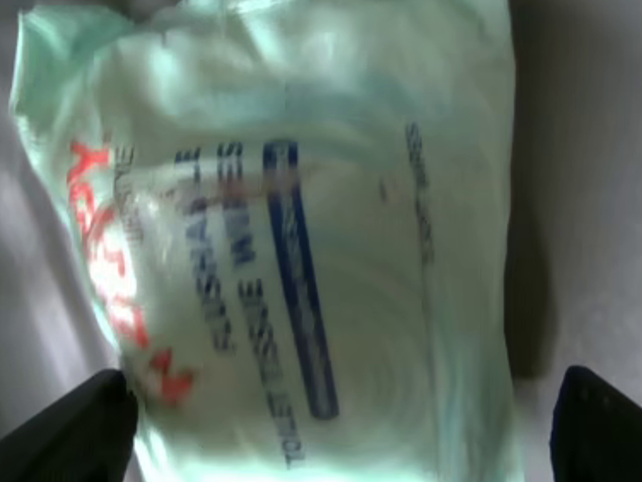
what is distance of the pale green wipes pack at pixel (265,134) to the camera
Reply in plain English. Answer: Relative to the camera, the pale green wipes pack at pixel (265,134) sits at a depth of 7.1 centimetres.
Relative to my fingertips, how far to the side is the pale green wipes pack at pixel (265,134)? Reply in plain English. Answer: For the fingers to line up with the pale green wipes pack at pixel (265,134), the hand should shift 0.5 centimetres to the left.
